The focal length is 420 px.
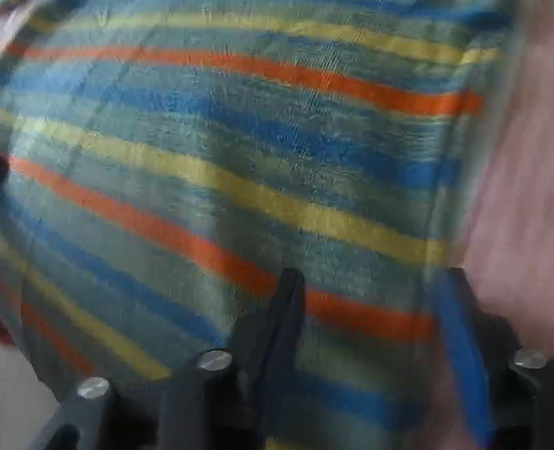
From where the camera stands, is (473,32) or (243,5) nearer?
(473,32)

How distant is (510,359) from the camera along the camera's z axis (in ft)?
0.225

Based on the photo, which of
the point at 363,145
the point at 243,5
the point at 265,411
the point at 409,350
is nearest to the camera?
the point at 265,411

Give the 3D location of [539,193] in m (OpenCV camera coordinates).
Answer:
(0.079, -0.008, 0.109)

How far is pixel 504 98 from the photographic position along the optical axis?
0.405ft

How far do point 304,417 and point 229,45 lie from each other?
14.1cm

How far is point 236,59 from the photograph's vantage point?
158 millimetres

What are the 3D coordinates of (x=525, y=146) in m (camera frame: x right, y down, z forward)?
(0.079, -0.024, 0.115)

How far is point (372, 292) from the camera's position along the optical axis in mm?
113

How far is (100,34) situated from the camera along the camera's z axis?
0.681 feet

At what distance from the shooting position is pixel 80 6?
0.787 feet

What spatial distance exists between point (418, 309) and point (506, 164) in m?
0.054

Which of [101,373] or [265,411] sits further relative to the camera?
[101,373]

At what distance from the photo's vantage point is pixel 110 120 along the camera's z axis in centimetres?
17.1

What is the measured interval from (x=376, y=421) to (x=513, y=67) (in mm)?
129

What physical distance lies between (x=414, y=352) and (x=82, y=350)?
0.396 feet

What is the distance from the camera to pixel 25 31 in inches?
9.48

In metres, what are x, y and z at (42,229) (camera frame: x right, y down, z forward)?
(-0.108, 0.005, 0.169)

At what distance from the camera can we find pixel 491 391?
0.202 ft

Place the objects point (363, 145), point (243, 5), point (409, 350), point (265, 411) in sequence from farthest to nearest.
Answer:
1. point (243, 5)
2. point (363, 145)
3. point (409, 350)
4. point (265, 411)

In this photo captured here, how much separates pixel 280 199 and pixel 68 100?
13.8cm

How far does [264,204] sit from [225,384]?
68mm
